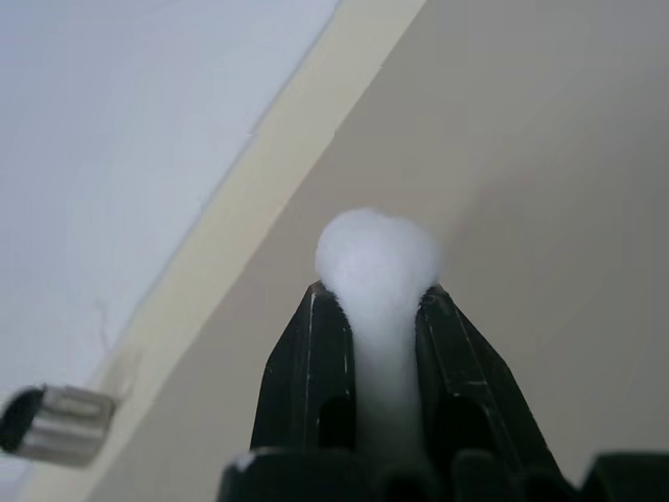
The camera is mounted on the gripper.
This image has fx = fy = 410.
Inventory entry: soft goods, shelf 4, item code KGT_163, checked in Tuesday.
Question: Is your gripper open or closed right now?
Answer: It is closed around something, with its jaws kept slightly apart.

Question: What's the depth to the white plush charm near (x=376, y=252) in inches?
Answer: 3.0 inches

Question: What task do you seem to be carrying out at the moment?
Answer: Holding a soft white object

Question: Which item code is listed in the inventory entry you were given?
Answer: KGT_163

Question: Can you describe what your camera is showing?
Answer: Dark gripper jaws hold a fluffy white object in front of a plain beige surface, with a pale cream strip, a bluish-white area and a shiny metallic cylinder off to the left.

